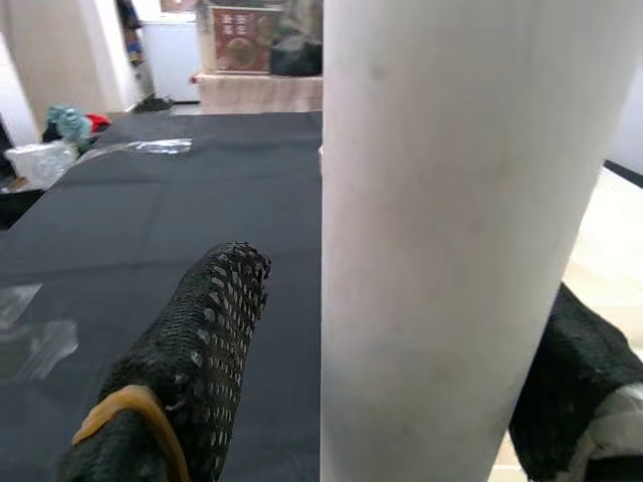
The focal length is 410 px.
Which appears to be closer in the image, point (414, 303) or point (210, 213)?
point (414, 303)

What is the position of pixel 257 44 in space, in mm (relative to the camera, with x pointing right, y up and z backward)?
(-201, 572, -1223)

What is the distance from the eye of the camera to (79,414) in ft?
0.77

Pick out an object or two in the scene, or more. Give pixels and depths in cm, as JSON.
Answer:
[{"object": "leg", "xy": [442, 252], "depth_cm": 5.2}]

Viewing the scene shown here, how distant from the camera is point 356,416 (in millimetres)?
68

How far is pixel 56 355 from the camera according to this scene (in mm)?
271

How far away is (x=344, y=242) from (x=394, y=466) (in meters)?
0.04

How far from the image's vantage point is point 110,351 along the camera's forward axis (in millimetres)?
276

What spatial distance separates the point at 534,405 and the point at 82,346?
0.978 feet

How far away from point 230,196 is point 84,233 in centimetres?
15.8

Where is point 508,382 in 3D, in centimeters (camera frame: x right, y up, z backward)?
(2.8, -2.2, -6.1)

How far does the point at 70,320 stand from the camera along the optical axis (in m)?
0.30

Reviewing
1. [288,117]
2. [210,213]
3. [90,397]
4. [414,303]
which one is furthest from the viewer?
[288,117]

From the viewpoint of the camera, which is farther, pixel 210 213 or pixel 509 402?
pixel 210 213

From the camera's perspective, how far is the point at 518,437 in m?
0.07

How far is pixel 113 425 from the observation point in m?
0.05

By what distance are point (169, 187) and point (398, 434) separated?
49.1 cm

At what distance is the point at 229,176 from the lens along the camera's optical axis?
53.6cm
